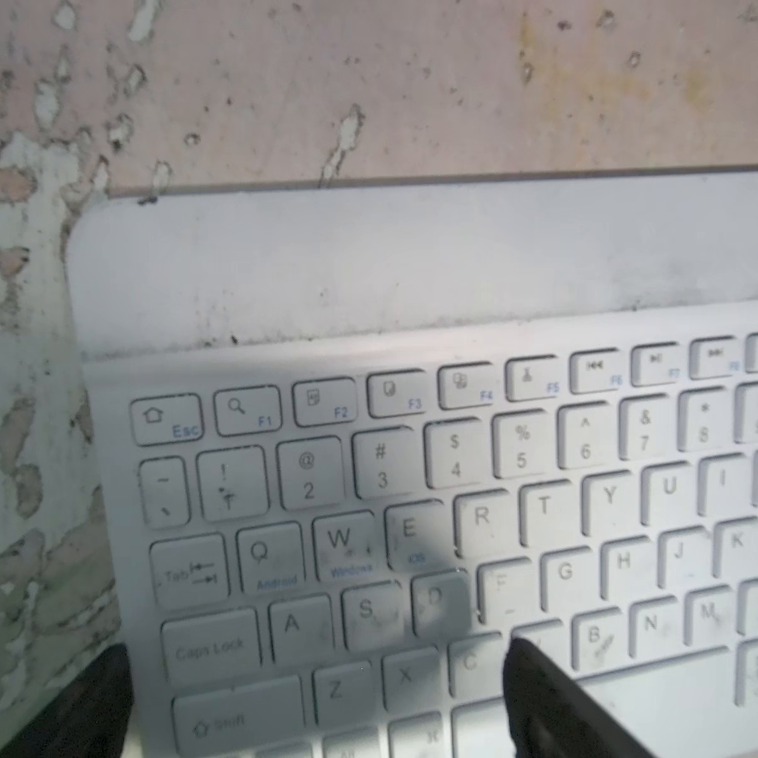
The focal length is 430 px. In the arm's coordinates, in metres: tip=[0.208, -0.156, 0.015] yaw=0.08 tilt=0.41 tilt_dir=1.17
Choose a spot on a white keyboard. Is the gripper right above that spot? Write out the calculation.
White keyboard: at (650, 491)
Spot straight below the gripper: (323, 634)
Gap right in the image ≈ 0.083 m
Gap up in the image ≈ 0.026 m
Image right, in the arm's axes = (cos(yaw), sin(yaw)) = (cos(0.08), sin(0.08)) = (0.997, 0.080)
Image up, in the arm's axes = (-sin(yaw), cos(yaw)) = (-0.080, 0.997)
Move = gap right × image right + gap up × image up = 0.083 × (0.997, 0.080) + 0.026 × (-0.080, 0.997) = (0.081, 0.033) m
New position = tip + move = (0.208, -0.156) + (0.081, 0.033) = (0.289, -0.123) m
Length of the move = √(0.081² + 0.033²) = 0.087 m
Lined up (within 0.02 m)? 0.087 ≥ 0.02, so no
